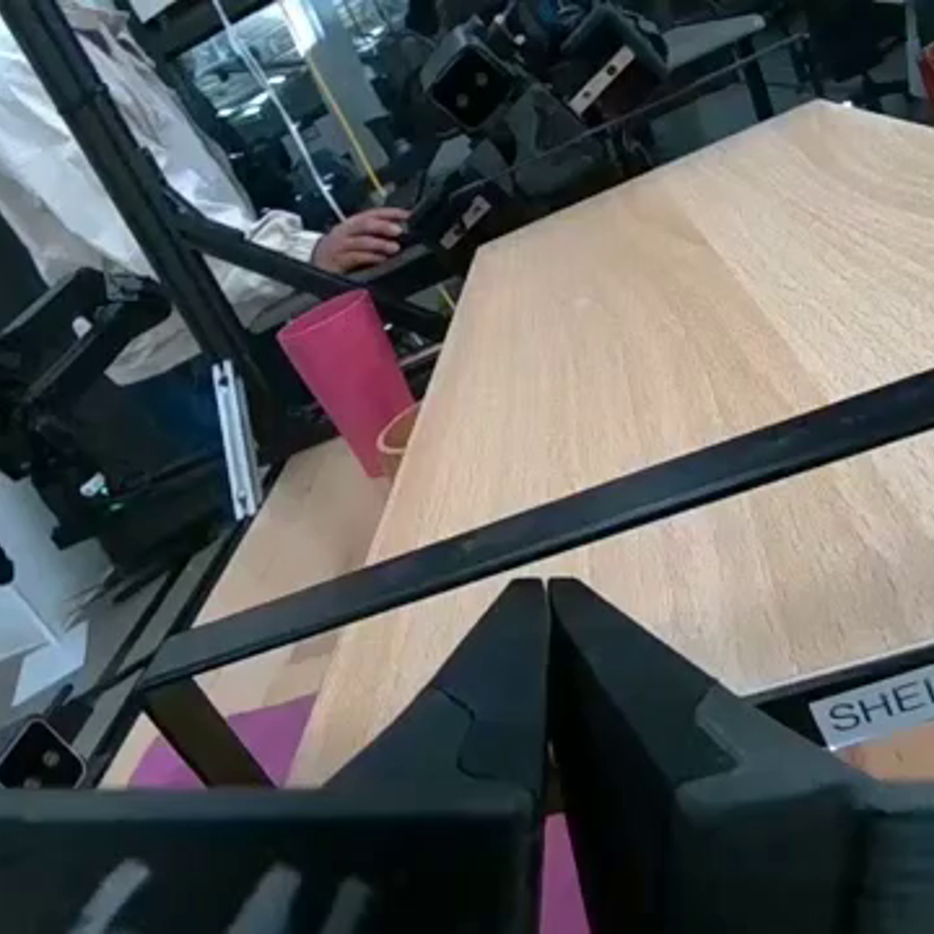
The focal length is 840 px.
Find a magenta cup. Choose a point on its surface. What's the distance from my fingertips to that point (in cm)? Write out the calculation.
Where the fingertips would meet: at (555, 610), depth ≈ 10.9 cm
Magenta cup: at (338, 348), depth ≈ 63.1 cm
Forward = object depth - fingertip depth = 63.1 - 10.9 = 52.2 cm
Right of the fingertips ≈ -11.2 cm
Down from the fingertips ≈ -10.7 cm
Straight-line distance = √(forward² + right² + down²) = √(52.2² + (-11.2)² + (-10.7)²) = 54.4 cm
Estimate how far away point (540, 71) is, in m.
0.575
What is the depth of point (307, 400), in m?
0.839
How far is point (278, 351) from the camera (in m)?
0.808
